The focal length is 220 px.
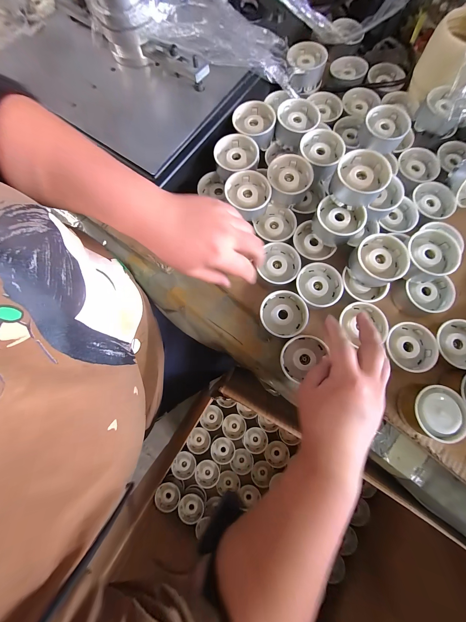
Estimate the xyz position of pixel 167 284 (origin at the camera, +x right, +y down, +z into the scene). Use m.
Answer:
(-0.107, -0.044, 0.361)

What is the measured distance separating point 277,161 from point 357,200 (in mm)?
130

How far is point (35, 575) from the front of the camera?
12.9 centimetres

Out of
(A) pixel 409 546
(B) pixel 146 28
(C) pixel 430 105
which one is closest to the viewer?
(B) pixel 146 28

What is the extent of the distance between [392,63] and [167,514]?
3.642 feet

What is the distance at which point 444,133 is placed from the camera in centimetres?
36.6

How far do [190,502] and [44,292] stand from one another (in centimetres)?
67.5

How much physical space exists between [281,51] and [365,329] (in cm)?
43.0

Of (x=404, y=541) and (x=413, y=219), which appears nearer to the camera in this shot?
(x=413, y=219)

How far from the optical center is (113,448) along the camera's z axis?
19.3 cm

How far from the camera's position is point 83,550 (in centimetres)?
15.1

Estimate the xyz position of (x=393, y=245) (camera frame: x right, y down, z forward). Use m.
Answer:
(0.221, -0.091, 0.304)

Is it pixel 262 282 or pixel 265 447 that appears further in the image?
pixel 265 447

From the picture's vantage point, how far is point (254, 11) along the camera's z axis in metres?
0.38

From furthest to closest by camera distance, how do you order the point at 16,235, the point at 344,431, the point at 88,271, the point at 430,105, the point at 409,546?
the point at 409,546 > the point at 430,105 > the point at 88,271 > the point at 344,431 > the point at 16,235

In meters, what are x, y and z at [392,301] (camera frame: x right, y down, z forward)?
(0.249, -0.014, 0.345)

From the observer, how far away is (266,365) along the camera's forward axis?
33.8 centimetres

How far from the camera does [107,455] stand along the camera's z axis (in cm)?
18.7

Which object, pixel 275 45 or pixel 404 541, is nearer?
pixel 275 45

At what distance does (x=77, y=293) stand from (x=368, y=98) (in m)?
0.58

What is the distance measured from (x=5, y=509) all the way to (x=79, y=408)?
61mm

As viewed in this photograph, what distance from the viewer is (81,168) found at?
211 millimetres

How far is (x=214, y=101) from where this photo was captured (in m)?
0.34
